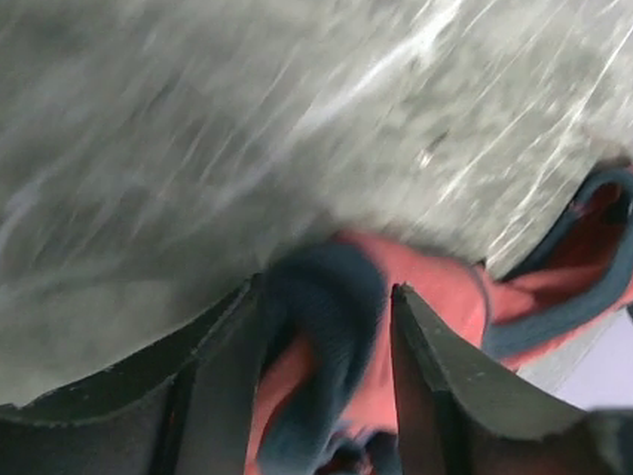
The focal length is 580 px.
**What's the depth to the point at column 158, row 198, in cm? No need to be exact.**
12

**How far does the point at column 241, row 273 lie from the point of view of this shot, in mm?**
152

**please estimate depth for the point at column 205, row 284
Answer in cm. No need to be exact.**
15

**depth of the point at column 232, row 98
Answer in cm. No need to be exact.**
11

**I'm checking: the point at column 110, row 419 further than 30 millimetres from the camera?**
yes

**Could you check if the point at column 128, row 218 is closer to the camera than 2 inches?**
no

